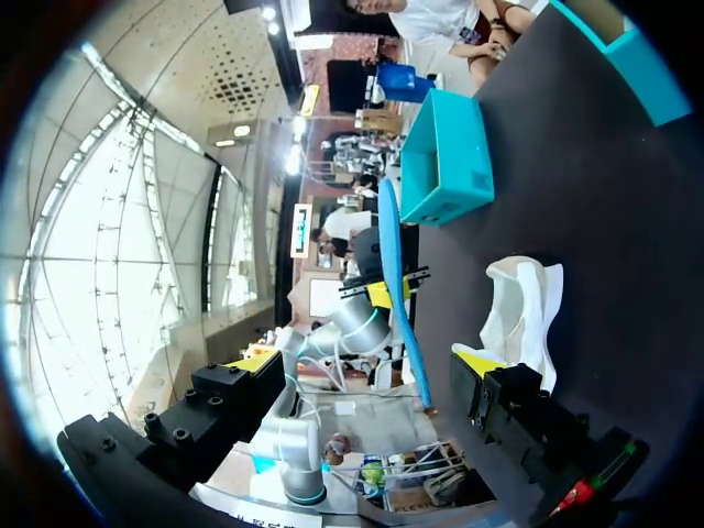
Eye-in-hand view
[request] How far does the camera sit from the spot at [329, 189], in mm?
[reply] 7149 millimeters.
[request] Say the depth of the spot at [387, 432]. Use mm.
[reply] 830 millimeters.
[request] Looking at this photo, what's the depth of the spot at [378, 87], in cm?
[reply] 232.0 centimeters.
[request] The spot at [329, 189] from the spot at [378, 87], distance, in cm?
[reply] 502.9 centimeters.
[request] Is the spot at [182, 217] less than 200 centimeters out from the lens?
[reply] Nope.
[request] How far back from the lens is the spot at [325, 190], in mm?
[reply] 7143 millimeters.
